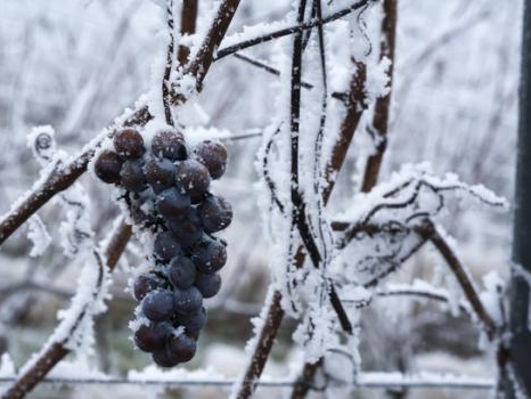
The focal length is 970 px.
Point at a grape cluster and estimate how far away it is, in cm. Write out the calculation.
Pixel: (174, 233)
Endpoints: (163, 130), (184, 360)
Size in the image = √((184 - 163)² + (360 - 130)²) = 231 px
Physical size ≈ 8.5 cm
Depth = focal length · physical size / size in the image = 970 · 8.5 / 231 = 35.7 cm
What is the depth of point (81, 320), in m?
0.462
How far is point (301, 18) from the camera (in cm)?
37.8
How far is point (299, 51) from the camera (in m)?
0.379
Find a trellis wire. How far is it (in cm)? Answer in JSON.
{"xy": [270, 382], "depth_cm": 48.2}
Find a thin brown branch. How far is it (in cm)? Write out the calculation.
Pixel: (459, 276)
Endpoints: (425, 220), (495, 336)
Size in the image = √((495 - 425)² + (336 - 220)²) = 135 px
Physical size ≈ 7.0 cm
Depth = focal length · physical size / size in the image = 970 · 7.0 / 135 = 50.3 cm
